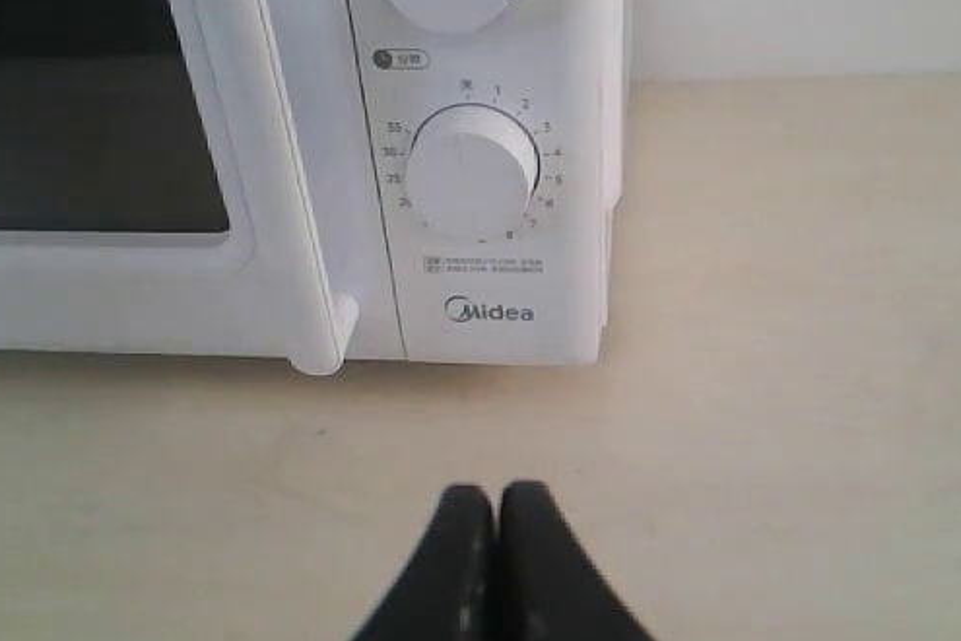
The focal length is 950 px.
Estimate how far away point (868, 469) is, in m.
0.357
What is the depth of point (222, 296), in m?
0.393
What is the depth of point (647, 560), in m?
0.329
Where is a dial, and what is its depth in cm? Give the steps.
Location: (474, 175)
Edges: (449, 239), (493, 109)
Apparent size = sqrt((493 - 449)^2 + (239 - 109)^2) = 137 px
Actual size ≈ 5.0 cm
Distance = focal length * actual size / apparent size = 950 * 5.0 / 137 = 34.7 cm
